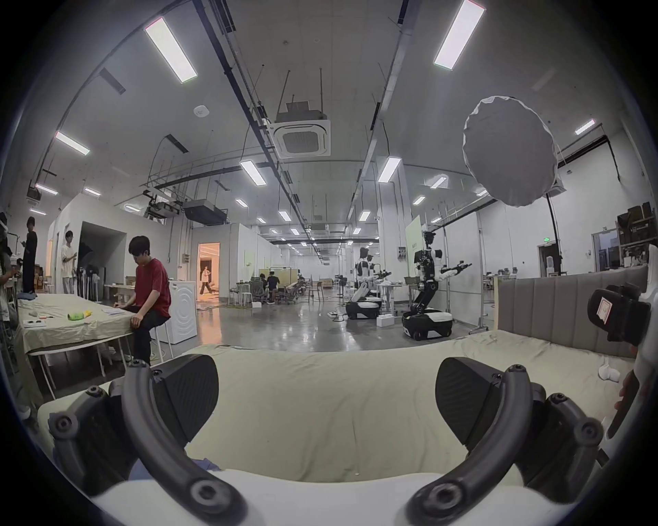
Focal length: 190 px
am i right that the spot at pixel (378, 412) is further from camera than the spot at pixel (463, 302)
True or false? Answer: false
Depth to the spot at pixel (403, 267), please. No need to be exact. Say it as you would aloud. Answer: six hundred twelve centimetres
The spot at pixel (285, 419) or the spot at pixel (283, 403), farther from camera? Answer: the spot at pixel (283, 403)
